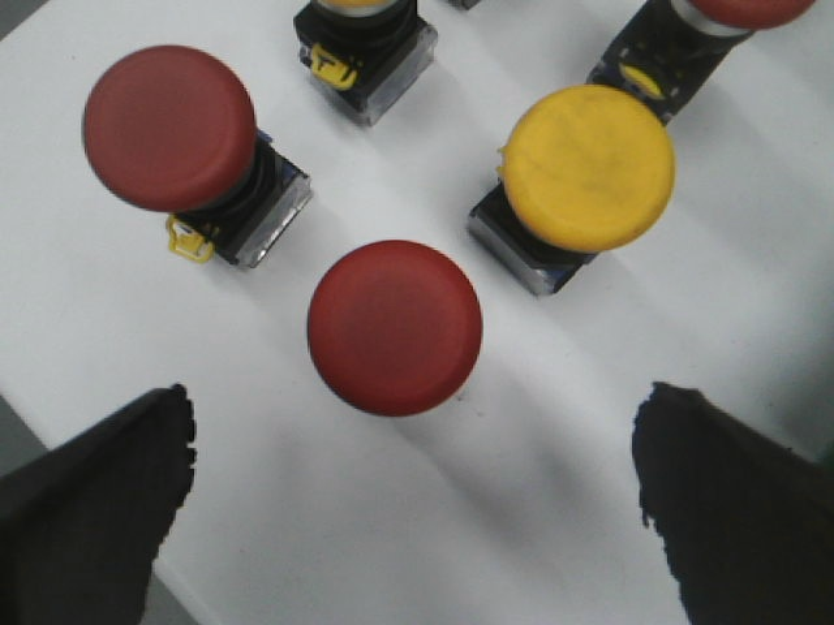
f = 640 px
Prompt: How wide is the yellow button located at (589,155), for grasping purposes? Report lengths in mm.
Response: 37 mm

Prompt: Jaw opening for the red button located at (395,311)? Report lengths in mm.
Response: 37 mm

Prompt: What's the range from the camera to the red button located at (395,311)? Report lengths in mm.
Response: 137 mm

Prompt: Give the 3D distance separating the red button located at (395,311) and the yellow button located at (589,155). Report lengths in mm.
Response: 55 mm

